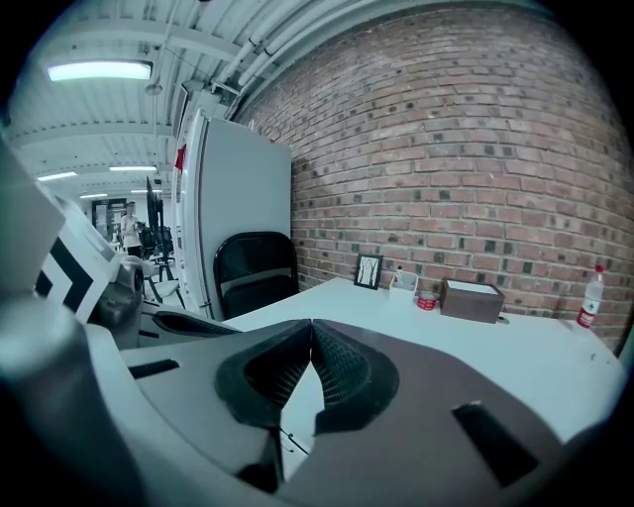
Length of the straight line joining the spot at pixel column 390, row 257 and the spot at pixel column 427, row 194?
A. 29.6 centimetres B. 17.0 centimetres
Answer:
A
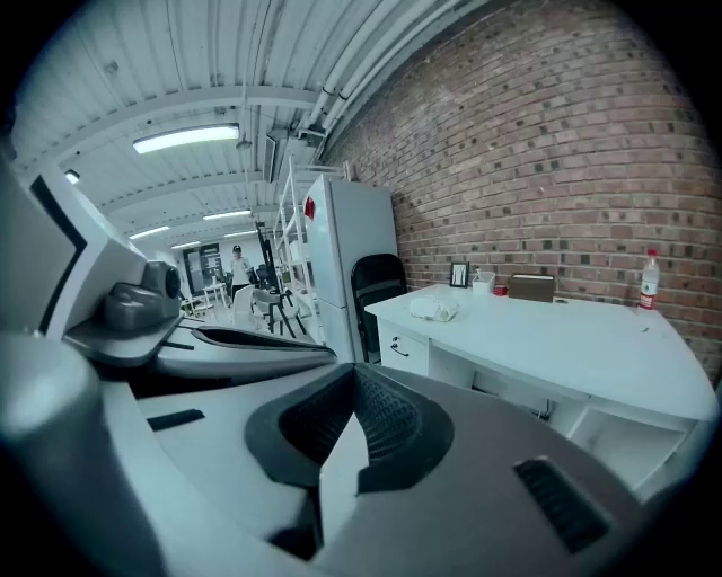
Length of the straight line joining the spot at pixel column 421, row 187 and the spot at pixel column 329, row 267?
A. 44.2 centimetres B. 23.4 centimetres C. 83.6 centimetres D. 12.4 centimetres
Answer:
C
